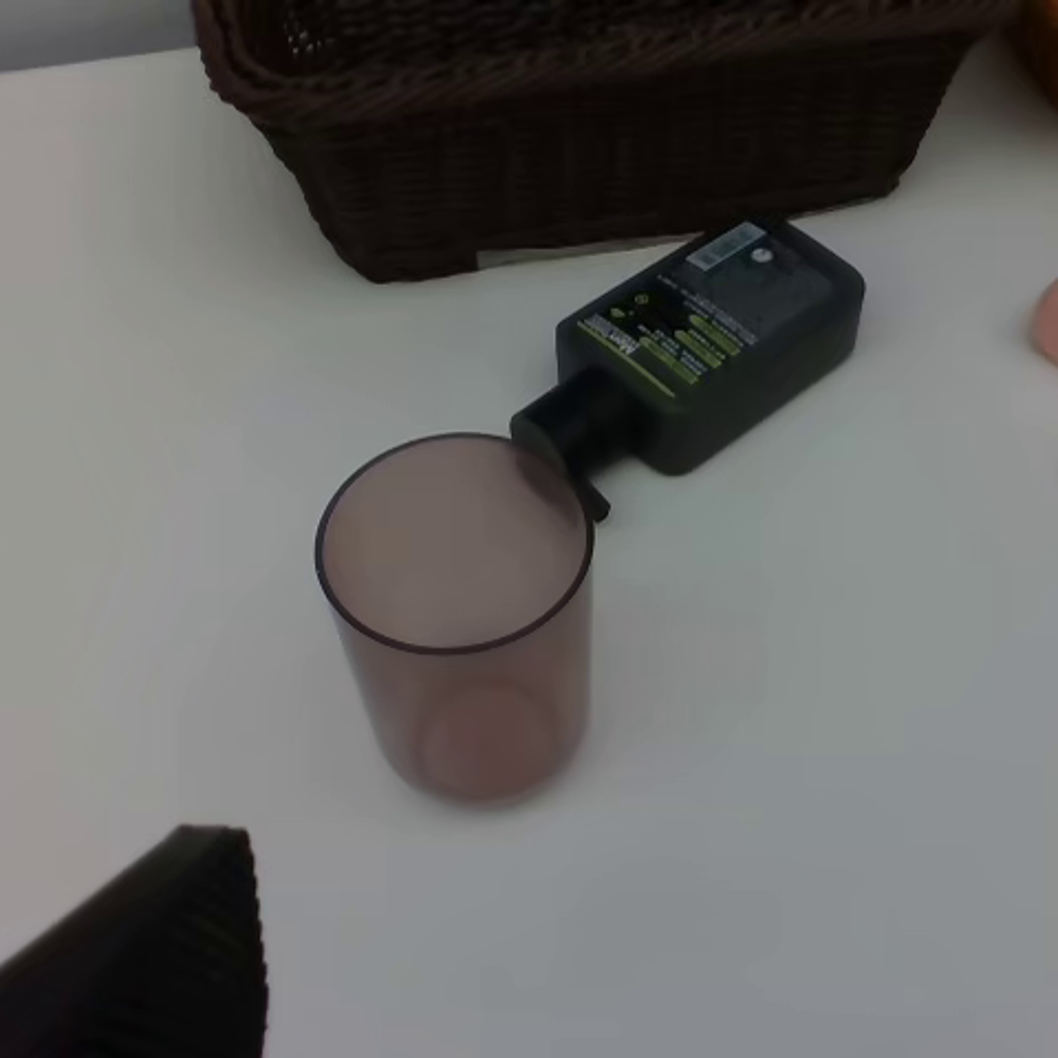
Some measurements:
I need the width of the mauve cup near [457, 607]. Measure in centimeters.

About 6.3 centimeters.

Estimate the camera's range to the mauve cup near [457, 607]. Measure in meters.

0.388 meters, roughly.

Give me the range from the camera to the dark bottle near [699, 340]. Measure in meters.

About 0.458 meters.

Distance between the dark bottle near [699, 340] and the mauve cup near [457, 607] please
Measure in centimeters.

Around 13.4 centimeters, point to point.

